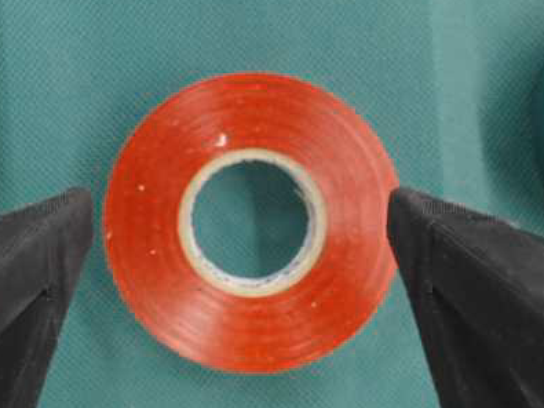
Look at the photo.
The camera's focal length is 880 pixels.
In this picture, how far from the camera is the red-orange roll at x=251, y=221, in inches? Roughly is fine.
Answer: 9
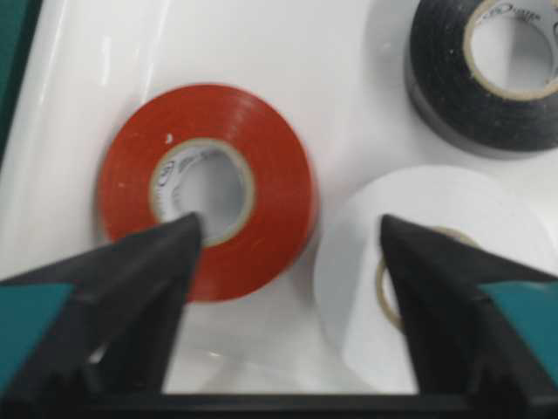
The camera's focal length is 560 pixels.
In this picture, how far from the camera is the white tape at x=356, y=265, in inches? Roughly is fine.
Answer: 7
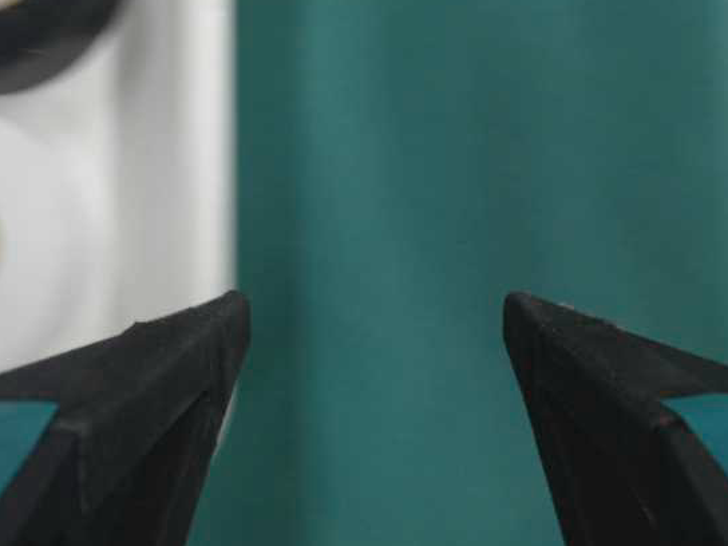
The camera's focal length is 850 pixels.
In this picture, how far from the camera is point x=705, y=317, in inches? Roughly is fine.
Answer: 9
